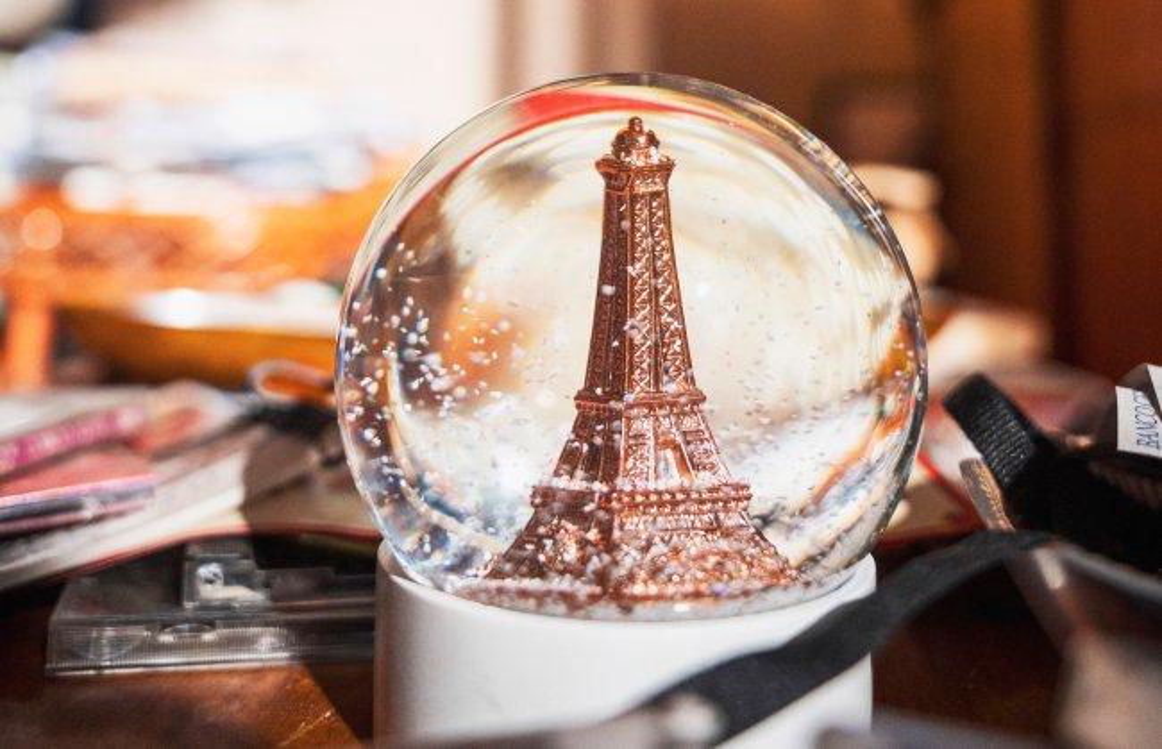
The physical width of the glass globe seen at (530, 322) comes out to 7.7 cm.
From the lens, the glass globe seen at (530, 322) is about 24.8 cm away.
The distance between the lens and the eiffel tower figurine is 24.4 cm.
The actual length of the eiffel tower figurine is close to 6.3 cm.
From the eiffel tower figurine seen at (639, 435) to the glass globe seen at (530, 322) it is 2.1 cm.
